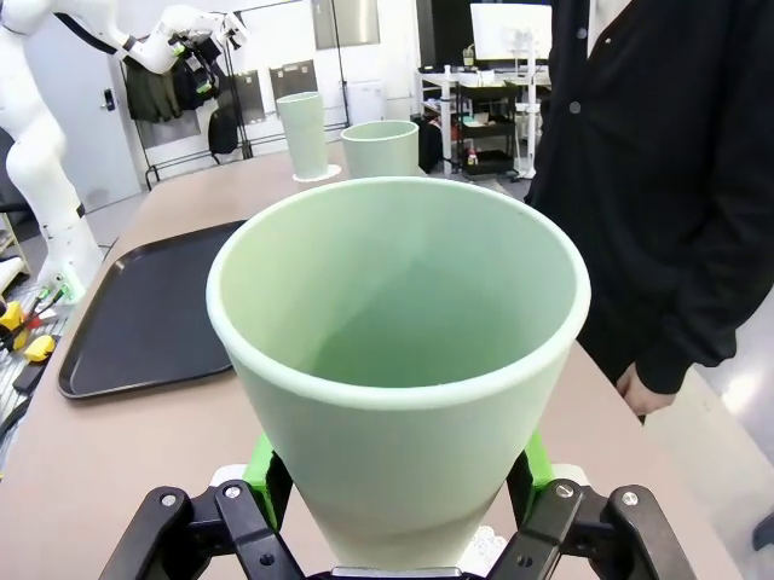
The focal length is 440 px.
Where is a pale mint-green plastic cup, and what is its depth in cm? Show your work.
Position in the image: (380, 148)
Endpoints: (345, 150), (418, 148)
Apparent span = sqrt((418 - 345)^2 + (150 - 148)^2) = 73 px
Actual span ≈ 7.9 cm
Distance = focal length * actual span / apparent span = 440 * 7.9 / 73 = 47.6 cm
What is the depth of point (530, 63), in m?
2.55
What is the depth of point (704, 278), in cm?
41.8
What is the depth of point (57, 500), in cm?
27.8
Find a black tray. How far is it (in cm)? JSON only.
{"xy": [143, 335], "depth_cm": 46.1}
